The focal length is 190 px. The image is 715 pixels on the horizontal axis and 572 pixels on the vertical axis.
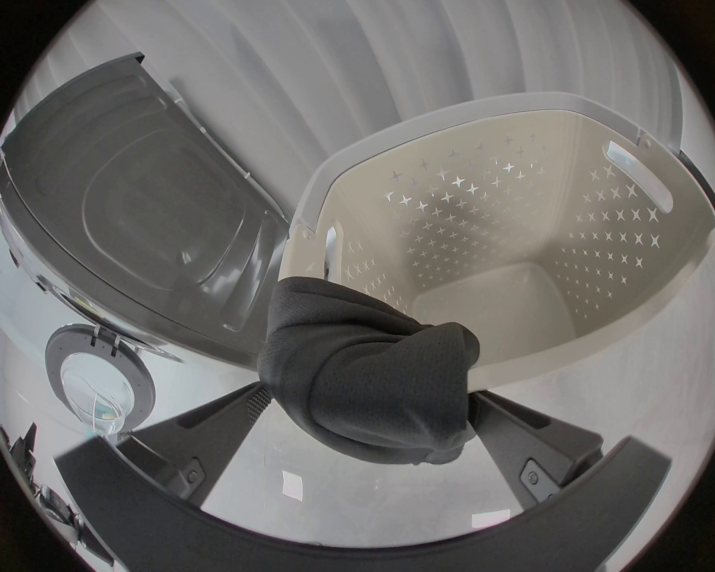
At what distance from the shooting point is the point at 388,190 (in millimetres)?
242

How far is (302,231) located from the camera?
0.512 ft

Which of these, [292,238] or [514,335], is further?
[514,335]

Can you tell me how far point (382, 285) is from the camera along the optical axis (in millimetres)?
299

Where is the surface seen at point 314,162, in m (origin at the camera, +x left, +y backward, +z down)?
(0.137, -0.545, -0.392)

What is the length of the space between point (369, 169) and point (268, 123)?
0.48m

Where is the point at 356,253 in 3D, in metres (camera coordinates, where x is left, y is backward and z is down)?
(0.001, -0.237, -0.039)

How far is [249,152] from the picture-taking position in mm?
444

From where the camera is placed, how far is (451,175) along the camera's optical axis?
0.22 m

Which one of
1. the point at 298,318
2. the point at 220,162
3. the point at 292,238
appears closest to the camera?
the point at 298,318

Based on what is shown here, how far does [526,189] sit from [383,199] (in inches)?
8.88

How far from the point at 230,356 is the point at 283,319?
25.9 centimetres

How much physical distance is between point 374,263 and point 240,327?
25.5 centimetres

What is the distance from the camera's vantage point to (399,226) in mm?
293

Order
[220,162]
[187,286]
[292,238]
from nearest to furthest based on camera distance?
1. [292,238]
2. [187,286]
3. [220,162]

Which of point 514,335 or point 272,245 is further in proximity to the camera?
point 272,245

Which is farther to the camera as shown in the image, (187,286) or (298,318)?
(187,286)

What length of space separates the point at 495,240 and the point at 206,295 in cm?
51.2

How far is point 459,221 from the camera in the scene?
0.932 feet

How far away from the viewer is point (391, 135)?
0.623 ft

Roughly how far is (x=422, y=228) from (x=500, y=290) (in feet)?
0.79

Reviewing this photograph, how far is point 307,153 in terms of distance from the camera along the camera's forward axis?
0.52 meters

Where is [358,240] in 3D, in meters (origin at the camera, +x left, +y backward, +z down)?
(-0.002, -0.248, -0.059)
